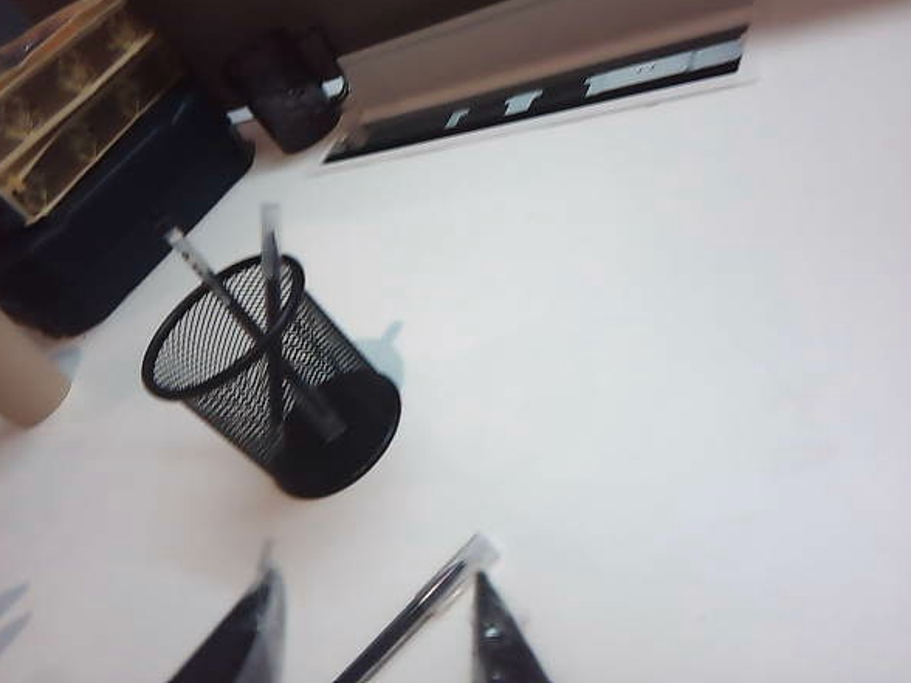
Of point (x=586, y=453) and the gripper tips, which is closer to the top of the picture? point (x=586, y=453)
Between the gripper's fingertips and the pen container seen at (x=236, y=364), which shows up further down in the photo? the gripper's fingertips
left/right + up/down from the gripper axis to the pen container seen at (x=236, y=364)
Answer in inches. left: 3.2 inches; down: 3.7 inches
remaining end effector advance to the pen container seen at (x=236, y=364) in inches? 7.0 inches
